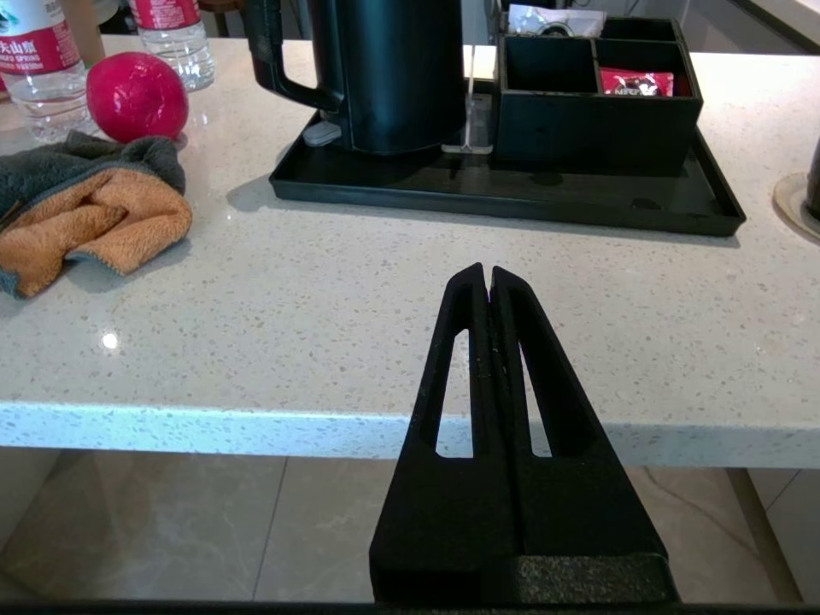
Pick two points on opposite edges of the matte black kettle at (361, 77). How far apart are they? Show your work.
Physical size ≈ 16.6 cm
Endpoints: (256, 77), (463, 77)
Size in pixels = 463 − 256 = 207 px
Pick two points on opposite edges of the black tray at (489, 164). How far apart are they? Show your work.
Physical size ≈ 36.6 cm
Endpoints: (290, 147), (728, 185)
Size in pixels = √((728 − 290)² + (185 − 147)²) = 440 px
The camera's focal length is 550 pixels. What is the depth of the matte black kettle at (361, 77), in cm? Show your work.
Depth = focal length × physical size ÷ size in pixels = 550 × 16.6 ÷ 207 = 44.1 cm
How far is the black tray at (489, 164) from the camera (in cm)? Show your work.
Depth = focal length × physical size ÷ size in pixels = 550 × 36.6 ÷ 440 = 45.8 cm
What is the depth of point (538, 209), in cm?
41.8
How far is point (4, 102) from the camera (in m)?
0.556
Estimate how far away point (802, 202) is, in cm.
44.8
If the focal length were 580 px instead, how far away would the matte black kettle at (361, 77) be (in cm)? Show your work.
Depth = focal length × physical size ÷ size in pixels = 580 × 16.6 ÷ 207 = 46.5 cm
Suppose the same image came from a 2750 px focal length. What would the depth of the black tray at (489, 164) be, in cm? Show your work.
Depth = focal length × physical size ÷ size in pixels = 2750 × 36.6 ÷ 440 = 228.8 cm
